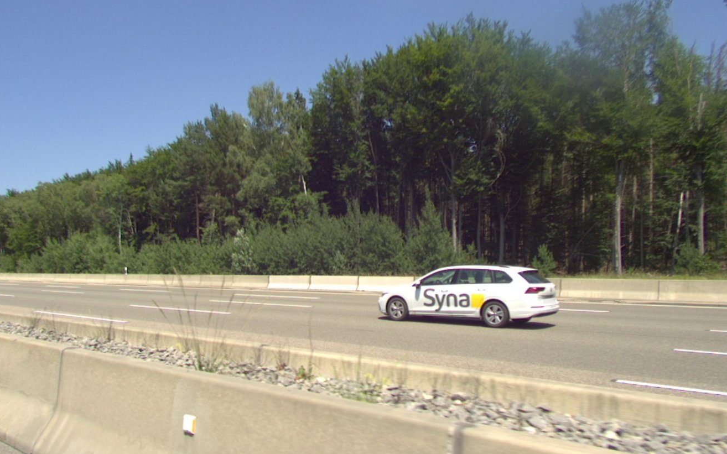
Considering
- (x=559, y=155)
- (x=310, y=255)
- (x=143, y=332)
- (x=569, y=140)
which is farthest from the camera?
(x=559, y=155)

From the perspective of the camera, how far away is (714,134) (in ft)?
152

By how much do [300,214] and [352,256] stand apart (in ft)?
41.6

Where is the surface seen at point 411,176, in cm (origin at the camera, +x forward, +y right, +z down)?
(6627, 546, -572)

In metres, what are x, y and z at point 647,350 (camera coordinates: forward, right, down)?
(9.77, 4.81, 2.05)

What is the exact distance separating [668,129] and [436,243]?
20.6 meters

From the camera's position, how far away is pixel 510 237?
68946mm

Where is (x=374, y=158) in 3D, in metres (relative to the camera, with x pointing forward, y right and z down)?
(69.50, 1.28, -8.16)

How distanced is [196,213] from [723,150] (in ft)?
190

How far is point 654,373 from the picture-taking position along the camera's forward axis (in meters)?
7.69

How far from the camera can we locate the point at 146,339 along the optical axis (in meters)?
11.1

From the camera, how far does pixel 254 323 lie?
14255mm

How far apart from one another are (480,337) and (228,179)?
196ft

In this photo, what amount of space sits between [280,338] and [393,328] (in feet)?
10.4

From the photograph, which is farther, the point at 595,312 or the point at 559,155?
the point at 559,155

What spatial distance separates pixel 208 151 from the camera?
6851 centimetres

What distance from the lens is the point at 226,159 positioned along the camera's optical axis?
69.4 metres

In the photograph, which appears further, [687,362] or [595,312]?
[595,312]

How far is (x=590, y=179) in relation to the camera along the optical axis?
58.2 metres

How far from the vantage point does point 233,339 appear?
36.2ft

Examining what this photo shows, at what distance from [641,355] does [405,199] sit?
7088 centimetres

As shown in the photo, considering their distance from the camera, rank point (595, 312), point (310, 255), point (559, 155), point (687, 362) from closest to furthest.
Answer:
point (687, 362), point (595, 312), point (310, 255), point (559, 155)

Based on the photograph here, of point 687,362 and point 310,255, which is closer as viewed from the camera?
point 687,362
